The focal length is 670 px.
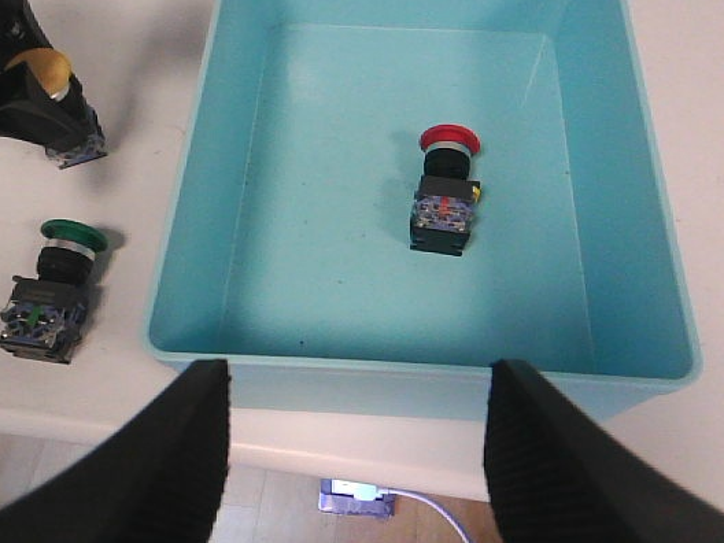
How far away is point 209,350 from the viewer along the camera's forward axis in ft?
1.218

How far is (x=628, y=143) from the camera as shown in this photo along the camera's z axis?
1.175 feet

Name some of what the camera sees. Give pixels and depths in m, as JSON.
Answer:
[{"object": "red button", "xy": [447, 185], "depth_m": 0.405}, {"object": "green-capped button", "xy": [54, 290], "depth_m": 0.373}, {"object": "turquoise box", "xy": [185, 226], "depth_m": 0.330}]

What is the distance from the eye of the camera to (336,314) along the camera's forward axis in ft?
1.305

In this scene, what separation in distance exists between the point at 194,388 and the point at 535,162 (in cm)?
39.2

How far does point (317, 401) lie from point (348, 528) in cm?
81.7

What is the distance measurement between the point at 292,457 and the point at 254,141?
8.28 inches

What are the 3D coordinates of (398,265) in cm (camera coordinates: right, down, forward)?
(2.2, -0.4, 41.5)

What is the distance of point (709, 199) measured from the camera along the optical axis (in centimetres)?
44.5

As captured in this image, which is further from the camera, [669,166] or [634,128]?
[669,166]

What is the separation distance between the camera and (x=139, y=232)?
1.396ft

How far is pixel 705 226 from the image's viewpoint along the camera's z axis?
435mm

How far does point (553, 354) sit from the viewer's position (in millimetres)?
391

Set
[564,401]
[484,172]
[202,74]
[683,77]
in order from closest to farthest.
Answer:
[564,401] → [202,74] → [484,172] → [683,77]

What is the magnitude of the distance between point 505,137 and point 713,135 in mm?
144

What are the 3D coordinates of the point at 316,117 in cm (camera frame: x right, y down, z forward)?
(-3.2, -10.7, 46.6)

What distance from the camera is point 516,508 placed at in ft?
0.335

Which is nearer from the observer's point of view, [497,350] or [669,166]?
[497,350]
